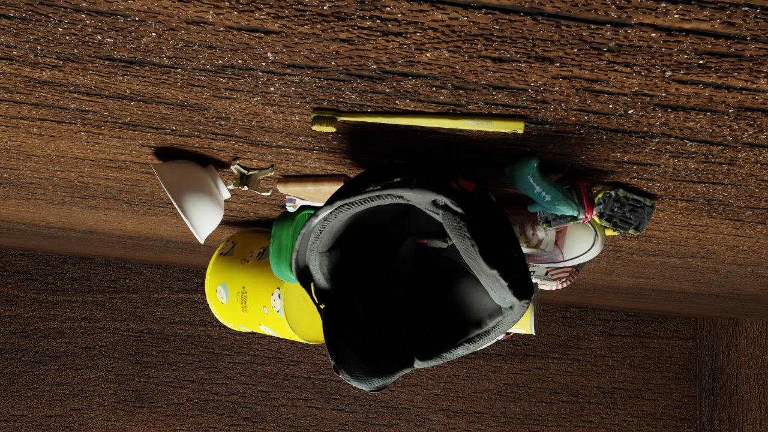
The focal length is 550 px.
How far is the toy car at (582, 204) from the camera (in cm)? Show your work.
Opposite edges: (537, 211), (596, 211)
True size ≈ 7.0 cm
Size in the image = 596 - 537 = 59 px
Distance = focal length * true size / size in the image = 550 * 7.0 / 59 = 65.3 cm
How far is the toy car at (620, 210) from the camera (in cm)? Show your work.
Opposite edges: (595, 210), (653, 210)
True size ≈ 7.0 cm
Size in the image = 653 - 595 = 58 px
Distance = focal length * true size / size in the image = 550 * 7.0 / 58 = 66.4 cm
